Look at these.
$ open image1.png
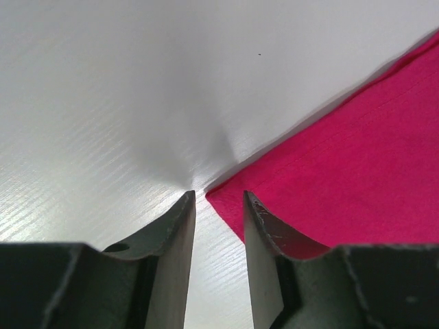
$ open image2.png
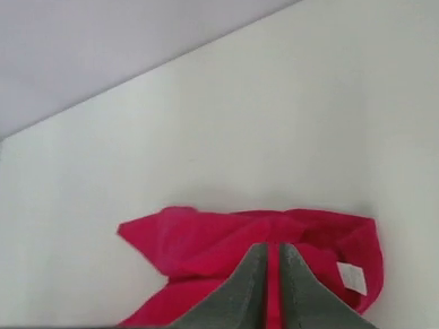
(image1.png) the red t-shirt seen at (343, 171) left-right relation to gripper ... right
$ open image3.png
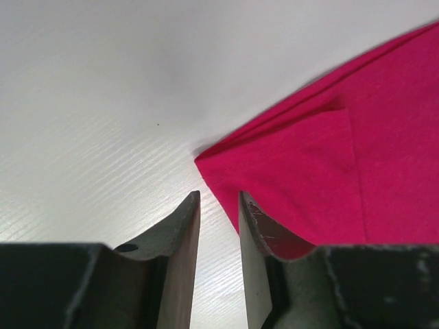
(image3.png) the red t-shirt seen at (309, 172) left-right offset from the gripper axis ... 7.8 centimetres right
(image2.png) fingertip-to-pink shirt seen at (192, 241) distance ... 40.0 centimetres
